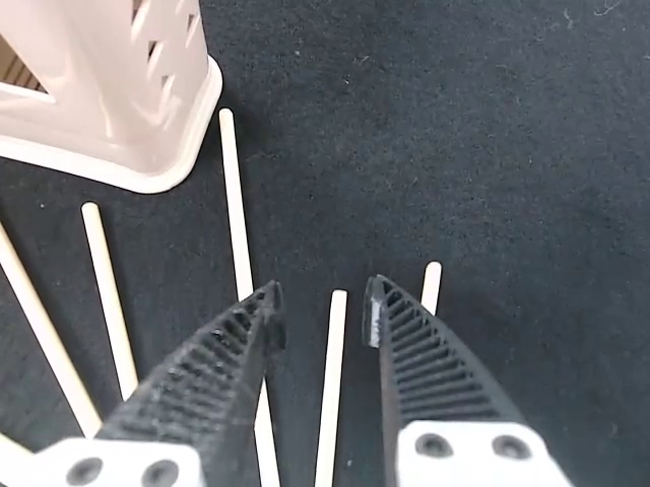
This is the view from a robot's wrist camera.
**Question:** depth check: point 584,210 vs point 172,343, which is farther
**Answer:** point 584,210

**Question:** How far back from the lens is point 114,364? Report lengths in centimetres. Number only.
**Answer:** 17.1

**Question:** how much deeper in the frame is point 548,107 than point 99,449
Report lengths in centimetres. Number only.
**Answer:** 14.1

